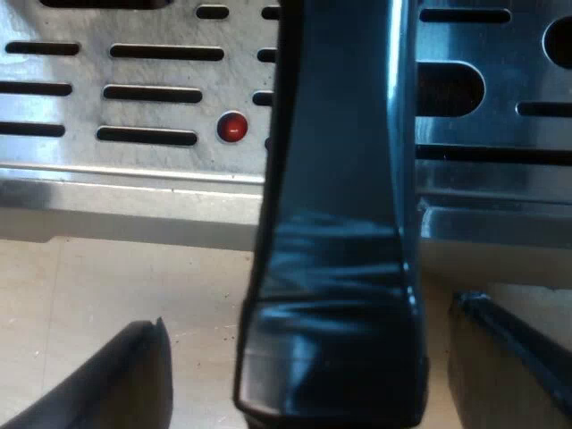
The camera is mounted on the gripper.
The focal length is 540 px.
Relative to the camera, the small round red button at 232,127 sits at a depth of 190 mm.
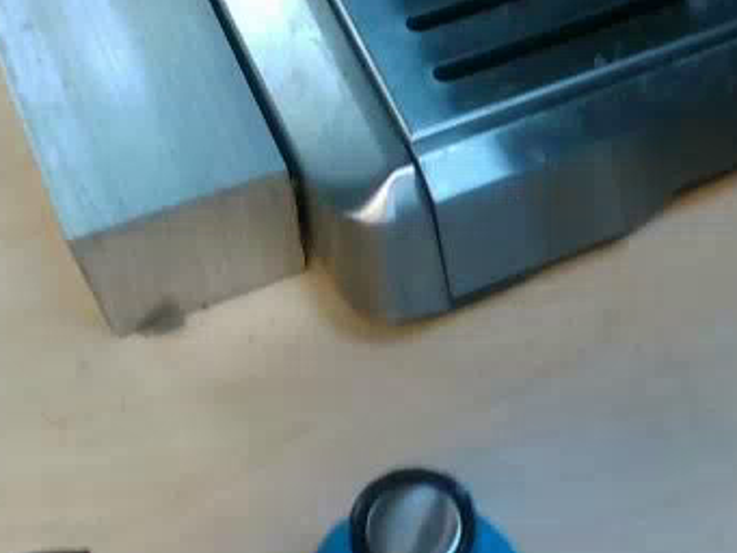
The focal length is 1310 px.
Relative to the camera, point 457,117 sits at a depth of 301 mm.
